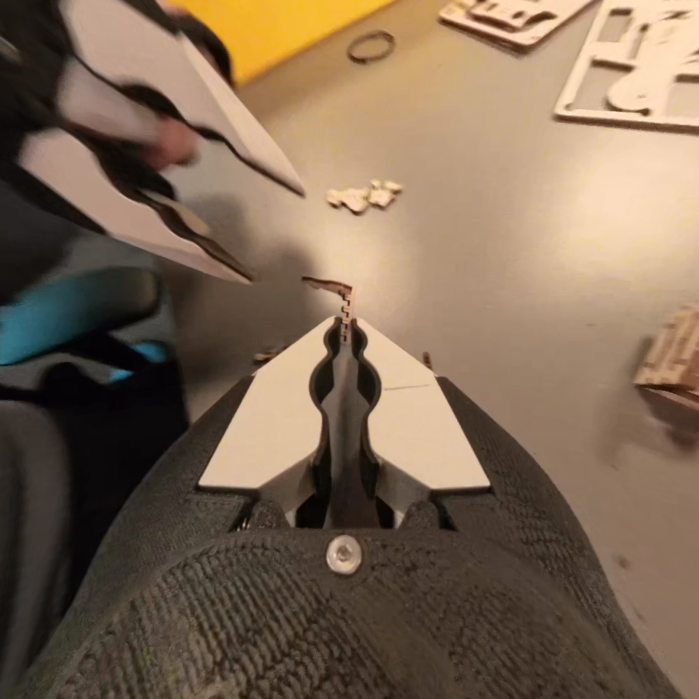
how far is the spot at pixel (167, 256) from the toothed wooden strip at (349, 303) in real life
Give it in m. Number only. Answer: 0.089
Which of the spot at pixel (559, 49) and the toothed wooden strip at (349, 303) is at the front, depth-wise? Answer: toothed wooden strip at (349, 303)
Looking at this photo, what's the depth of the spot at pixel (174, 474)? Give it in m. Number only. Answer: 0.067
